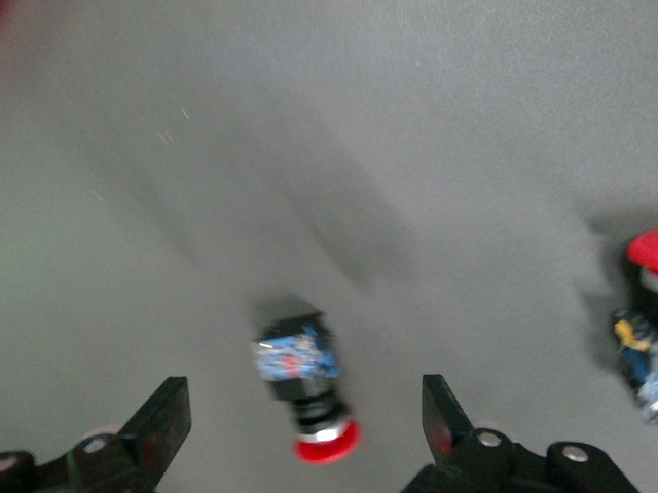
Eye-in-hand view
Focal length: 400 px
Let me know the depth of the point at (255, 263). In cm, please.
23.1 centimetres
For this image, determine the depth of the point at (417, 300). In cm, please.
21.0 centimetres
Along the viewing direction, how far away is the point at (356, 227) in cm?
20.7 centimetres
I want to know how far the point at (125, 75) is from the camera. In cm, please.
21.9 centimetres
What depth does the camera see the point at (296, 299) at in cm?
23.0 centimetres
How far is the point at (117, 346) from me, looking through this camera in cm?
28.2 centimetres
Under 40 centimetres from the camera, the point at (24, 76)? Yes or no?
yes
